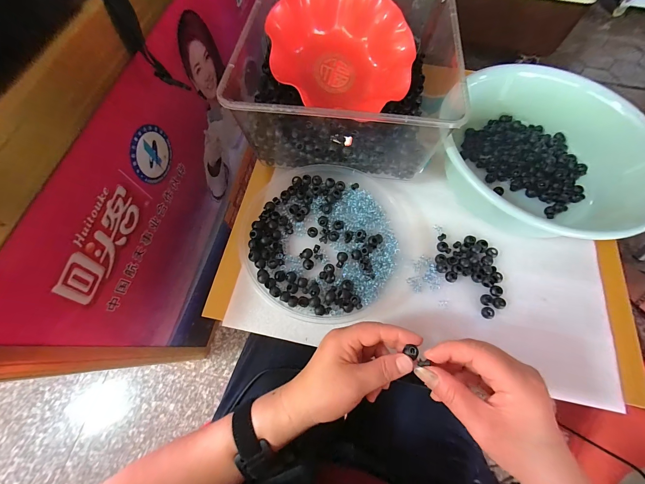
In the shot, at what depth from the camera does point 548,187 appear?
1.440 feet

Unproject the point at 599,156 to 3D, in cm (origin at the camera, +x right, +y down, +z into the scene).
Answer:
(44.2, -13.7, 43.5)

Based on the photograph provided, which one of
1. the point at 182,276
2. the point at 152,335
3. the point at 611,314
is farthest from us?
the point at 182,276

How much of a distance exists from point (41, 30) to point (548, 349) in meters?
0.660

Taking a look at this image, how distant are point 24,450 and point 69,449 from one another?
0.403ft

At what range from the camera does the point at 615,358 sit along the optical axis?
35.7 cm

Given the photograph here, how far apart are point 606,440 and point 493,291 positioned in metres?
0.394

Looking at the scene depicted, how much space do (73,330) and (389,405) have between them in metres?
0.440

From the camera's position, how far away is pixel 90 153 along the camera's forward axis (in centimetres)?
33.2

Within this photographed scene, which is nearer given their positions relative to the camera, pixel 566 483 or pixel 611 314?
pixel 566 483

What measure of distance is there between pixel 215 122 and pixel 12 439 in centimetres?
102.7

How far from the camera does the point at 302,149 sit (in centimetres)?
39.5

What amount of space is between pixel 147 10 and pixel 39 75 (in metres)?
0.174

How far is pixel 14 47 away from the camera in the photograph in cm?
24.2

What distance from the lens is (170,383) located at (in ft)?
2.618

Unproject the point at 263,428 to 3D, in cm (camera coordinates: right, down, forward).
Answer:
(-5.6, 17.6, 25.7)

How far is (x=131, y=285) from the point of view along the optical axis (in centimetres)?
45.0

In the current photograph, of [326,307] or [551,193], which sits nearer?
[326,307]

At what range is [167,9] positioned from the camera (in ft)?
1.306

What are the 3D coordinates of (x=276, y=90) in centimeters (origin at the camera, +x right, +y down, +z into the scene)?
(-7.4, -24.3, 43.8)

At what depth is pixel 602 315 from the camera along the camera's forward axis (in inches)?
14.90

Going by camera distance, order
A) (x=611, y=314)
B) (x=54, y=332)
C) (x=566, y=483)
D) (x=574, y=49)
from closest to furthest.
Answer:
(x=566, y=483) < (x=54, y=332) < (x=611, y=314) < (x=574, y=49)

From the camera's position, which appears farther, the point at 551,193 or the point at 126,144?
the point at 551,193
